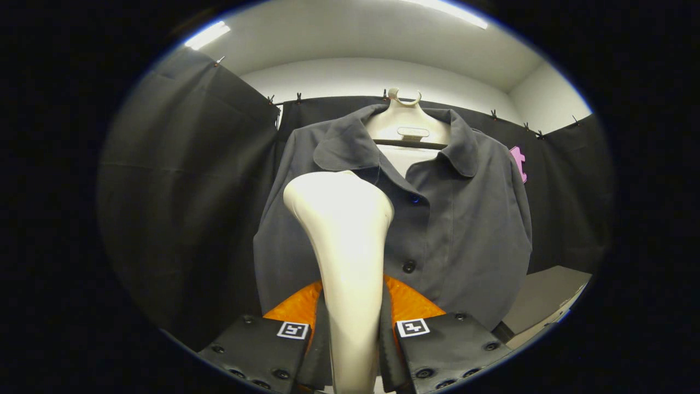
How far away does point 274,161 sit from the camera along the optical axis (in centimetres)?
114.9

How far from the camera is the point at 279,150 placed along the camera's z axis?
1162mm

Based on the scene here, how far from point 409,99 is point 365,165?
3.977ft

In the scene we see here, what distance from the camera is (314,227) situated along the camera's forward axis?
0.123 meters

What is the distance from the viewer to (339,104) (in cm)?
108.9

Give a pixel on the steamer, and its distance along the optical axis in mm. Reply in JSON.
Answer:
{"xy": [344, 247], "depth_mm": 115}

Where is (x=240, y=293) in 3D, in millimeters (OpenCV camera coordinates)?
(-599, 536, 687)

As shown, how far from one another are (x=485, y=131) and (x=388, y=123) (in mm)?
1133

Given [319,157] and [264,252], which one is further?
[319,157]

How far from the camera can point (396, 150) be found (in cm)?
26.0

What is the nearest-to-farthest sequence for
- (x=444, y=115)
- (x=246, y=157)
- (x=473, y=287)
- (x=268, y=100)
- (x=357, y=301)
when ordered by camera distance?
1. (x=357, y=301)
2. (x=473, y=287)
3. (x=444, y=115)
4. (x=246, y=157)
5. (x=268, y=100)

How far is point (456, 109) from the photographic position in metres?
0.955

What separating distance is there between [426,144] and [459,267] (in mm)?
226

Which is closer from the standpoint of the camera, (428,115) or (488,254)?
(488,254)

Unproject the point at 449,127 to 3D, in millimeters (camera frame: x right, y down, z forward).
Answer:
(178, -165, 273)

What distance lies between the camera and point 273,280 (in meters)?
0.216

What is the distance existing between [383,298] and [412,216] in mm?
147

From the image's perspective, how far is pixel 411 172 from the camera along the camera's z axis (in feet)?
0.790
